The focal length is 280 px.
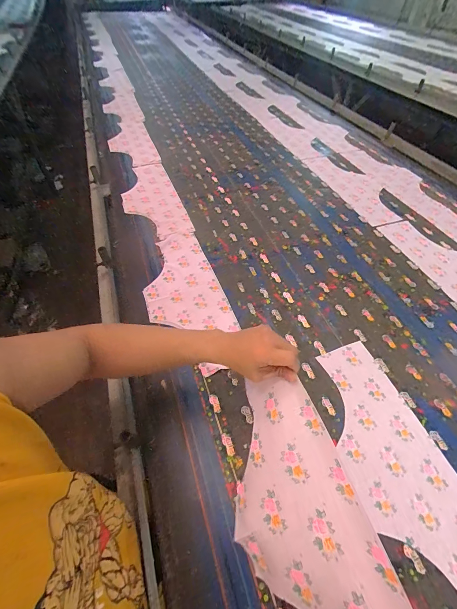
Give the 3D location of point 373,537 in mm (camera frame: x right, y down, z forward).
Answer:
(155, 249, 302)

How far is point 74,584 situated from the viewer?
24.8 cm

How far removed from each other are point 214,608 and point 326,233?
2.850 ft

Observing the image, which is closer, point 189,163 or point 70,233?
point 189,163

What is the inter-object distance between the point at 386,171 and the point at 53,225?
156.2 centimetres

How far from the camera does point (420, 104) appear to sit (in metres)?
1.83

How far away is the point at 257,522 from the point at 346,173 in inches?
47.05

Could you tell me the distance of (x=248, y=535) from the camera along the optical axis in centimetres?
36.5

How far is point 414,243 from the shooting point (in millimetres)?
843

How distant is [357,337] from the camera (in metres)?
0.64

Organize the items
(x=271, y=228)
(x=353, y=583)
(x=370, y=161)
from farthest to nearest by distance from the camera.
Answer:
1. (x=370, y=161)
2. (x=271, y=228)
3. (x=353, y=583)

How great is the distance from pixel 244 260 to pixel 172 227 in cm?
26.9

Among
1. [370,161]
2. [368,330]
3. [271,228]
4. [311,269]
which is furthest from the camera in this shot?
[370,161]

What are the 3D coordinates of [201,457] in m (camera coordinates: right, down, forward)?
(-0.047, 0.263, 0.485)

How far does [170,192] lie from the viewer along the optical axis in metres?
1.01

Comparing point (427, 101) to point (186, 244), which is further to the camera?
point (427, 101)

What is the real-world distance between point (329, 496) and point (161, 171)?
113.6 cm

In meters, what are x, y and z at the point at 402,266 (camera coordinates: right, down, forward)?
(0.480, -0.105, 0.779)

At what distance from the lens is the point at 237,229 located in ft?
2.92

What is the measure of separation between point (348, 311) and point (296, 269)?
180 millimetres

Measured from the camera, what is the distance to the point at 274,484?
0.37 metres

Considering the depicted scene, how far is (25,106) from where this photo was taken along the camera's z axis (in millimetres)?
1635

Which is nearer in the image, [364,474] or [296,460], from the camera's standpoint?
[296,460]
